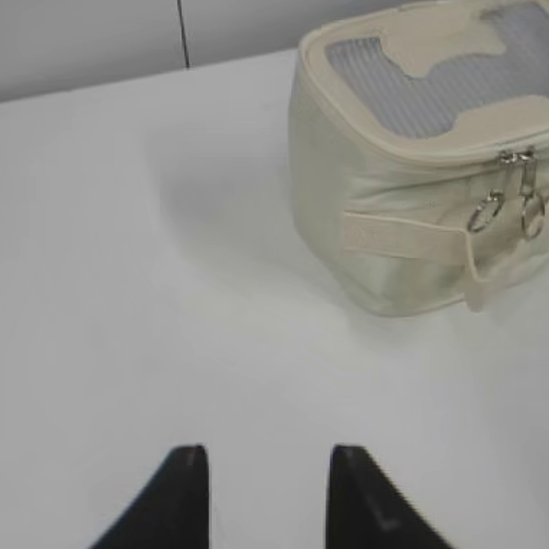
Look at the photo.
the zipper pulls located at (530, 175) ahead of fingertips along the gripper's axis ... 28.9 centimetres
